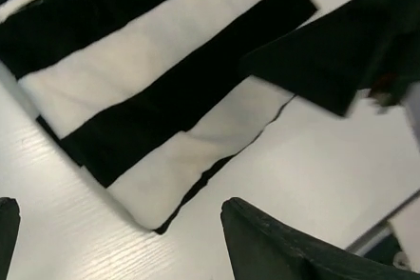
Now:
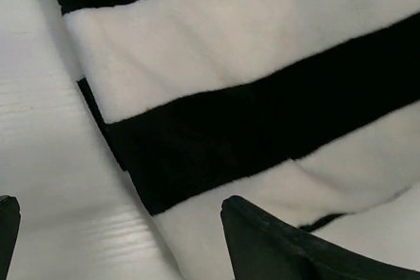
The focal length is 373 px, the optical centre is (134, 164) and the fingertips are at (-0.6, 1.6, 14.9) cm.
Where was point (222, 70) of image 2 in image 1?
[122, 88]
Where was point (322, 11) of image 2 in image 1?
[170, 40]
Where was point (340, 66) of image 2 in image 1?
[192, 68]
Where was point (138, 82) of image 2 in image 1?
[74, 108]
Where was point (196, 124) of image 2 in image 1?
[116, 124]
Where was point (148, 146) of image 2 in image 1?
[91, 145]
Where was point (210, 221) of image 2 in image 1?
[143, 181]
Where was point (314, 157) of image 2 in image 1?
[196, 127]
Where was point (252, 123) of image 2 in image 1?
[150, 115]
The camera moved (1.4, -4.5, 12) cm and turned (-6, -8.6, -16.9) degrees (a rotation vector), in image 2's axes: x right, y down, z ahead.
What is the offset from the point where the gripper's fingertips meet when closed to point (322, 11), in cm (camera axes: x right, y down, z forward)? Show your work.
In image 1: (170, 40)
Lens distortion: small
With the camera's turn undone = (170, 40) rotated by (6, 8.6, 16.9) degrees = (273, 16)
Parallax in x = 273 - 322 = -49 px
Pixels from centre = 273 - 134 = 139 px
Depth = (focal length * move right - pixels from centre * move ahead) / parallax = (373 * 1.4 - 139 * 12) / (-49) = (522.2 - 1668) / (-49) = -1145.8 / (-49) = 23.4 cm
Right of the camera ~ 11.9 cm
Down from the camera ~ -9.7 cm
From the fingertips = (right, down, depth) - fingertips = (11.9, -9.7, 23.4) - (-0.6, 1.6, 14.9) = (12.5, -11.3, 8.5) cm
Between the fingers? no
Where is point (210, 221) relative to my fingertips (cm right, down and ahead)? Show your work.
In image 1: (143, 181)
Lens distortion: small
With the camera's turn undone = (143, 181) rotated by (6, 8.6, 16.9) degrees = (199, 153)
Parallax in y = 153 - 221 = -68 px
Pixels from centre = 153 - 164 = -11 px
Depth = (focal length * move down - pixels from centre * move ahead) / parallax = (373 * (-4.5) - (-11) * 12) / (-68) = (-1678.5 - (-132)) / (-68) = -1546.5 / (-68) = 22.7 cm
Right of the camera = (x - centre x) * depth / focal length = (210 - 134) * 22.7 / 373 = 4.6 cm
Down from the camera = (y - centre y) * depth / focal length = (221 - 164) * 22.7 / 373 = 3.5 cm
From the fingertips = (right, down, depth) - fingertips = (4.6, 3.5, 22.7) - (-0.6, 1.6, 14.9) = (5.2, 1.9, 7.8) cm
Between the fingers? no
